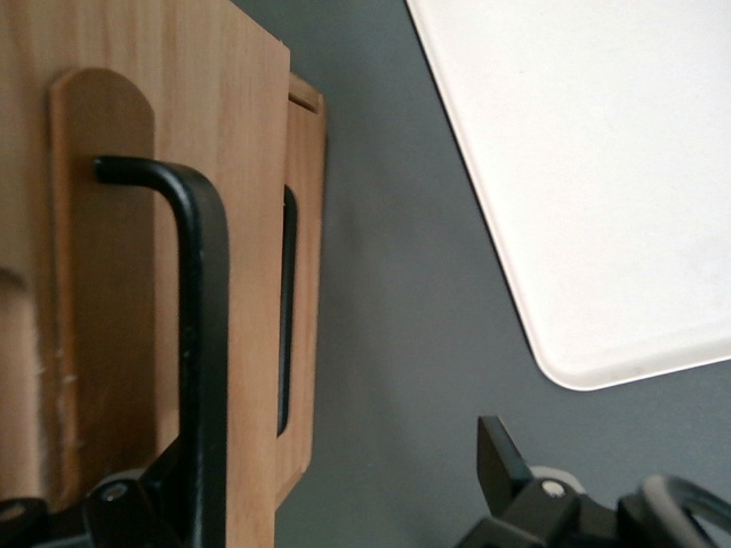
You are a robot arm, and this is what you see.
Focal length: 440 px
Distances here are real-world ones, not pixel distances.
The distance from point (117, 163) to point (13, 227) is 3.0 centimeters.
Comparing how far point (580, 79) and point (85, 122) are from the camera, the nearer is point (85, 122).
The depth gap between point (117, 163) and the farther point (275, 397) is 11.9 centimeters.
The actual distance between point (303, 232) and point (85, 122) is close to 23.1 centimeters.
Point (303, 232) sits 35.0 centimeters from the camera.
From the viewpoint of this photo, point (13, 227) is 10.6 centimeters away.
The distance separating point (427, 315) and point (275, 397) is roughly 17.1 centimeters.
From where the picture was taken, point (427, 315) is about 37.4 centimeters away.
